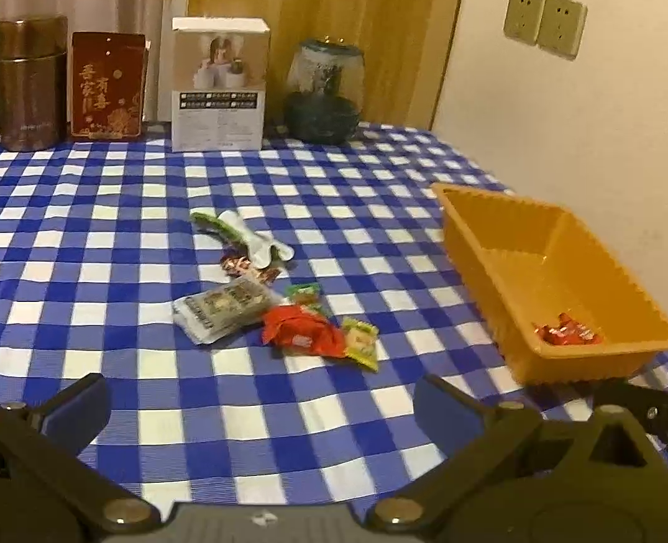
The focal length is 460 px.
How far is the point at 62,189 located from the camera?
47.2 centimetres

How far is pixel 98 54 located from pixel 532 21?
0.664m

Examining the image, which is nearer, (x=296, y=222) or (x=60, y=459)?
(x=60, y=459)

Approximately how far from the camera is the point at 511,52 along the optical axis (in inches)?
27.06

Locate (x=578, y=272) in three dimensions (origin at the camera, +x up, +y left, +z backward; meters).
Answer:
(-0.002, -0.299, -0.506)

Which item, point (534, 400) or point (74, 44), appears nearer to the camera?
point (534, 400)

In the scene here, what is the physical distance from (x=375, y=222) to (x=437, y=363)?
226 millimetres

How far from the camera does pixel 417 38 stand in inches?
31.22

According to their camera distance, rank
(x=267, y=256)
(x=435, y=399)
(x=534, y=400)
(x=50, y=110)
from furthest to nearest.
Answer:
(x=50, y=110), (x=267, y=256), (x=534, y=400), (x=435, y=399)

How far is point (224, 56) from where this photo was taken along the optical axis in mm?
560

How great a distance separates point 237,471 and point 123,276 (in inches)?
8.36

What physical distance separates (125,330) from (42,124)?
0.406 metres

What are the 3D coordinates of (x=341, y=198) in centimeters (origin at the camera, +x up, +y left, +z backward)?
(9.2, -1.0, -58.3)

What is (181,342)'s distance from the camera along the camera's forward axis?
0.333 meters

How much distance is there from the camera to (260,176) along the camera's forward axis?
59.1 cm

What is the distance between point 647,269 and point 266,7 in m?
0.685

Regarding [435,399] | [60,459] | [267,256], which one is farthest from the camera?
[267,256]

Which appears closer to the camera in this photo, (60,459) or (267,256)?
(60,459)

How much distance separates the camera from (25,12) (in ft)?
3.529

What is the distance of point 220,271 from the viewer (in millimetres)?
417

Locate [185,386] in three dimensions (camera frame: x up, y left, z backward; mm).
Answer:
(-80, 100, -299)

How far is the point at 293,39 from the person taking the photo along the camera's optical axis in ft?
2.335

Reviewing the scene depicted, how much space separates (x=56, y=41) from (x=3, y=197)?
244mm
